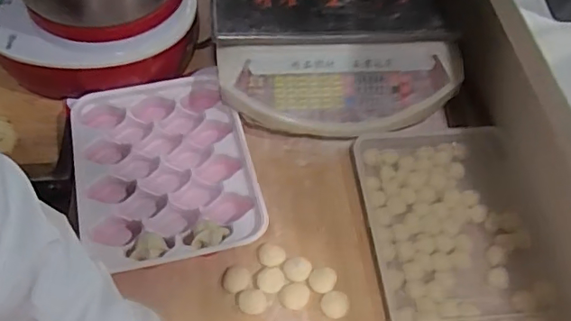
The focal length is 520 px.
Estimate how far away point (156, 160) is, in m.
0.657
